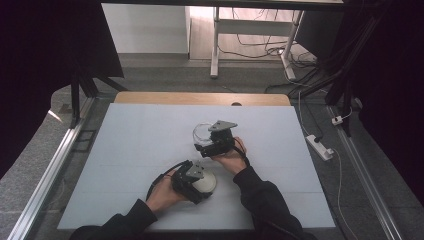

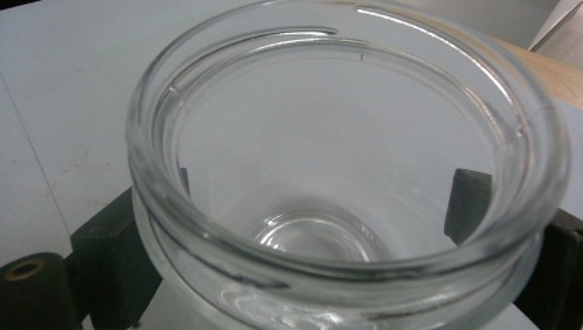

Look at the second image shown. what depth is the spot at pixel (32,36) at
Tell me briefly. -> Around 26.7 cm.
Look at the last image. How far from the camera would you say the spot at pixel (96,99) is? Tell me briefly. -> It's 21.5 cm away.
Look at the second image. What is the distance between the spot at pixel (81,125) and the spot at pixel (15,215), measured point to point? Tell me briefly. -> They're about 6.8 cm apart.
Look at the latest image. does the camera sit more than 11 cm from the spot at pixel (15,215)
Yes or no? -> Yes.
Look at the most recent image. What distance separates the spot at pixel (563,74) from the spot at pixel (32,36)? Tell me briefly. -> 46.9 cm or so.
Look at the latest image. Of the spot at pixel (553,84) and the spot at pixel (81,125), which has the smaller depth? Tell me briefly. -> the spot at pixel (81,125)
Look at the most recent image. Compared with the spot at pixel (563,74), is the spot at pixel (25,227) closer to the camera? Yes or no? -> Yes.
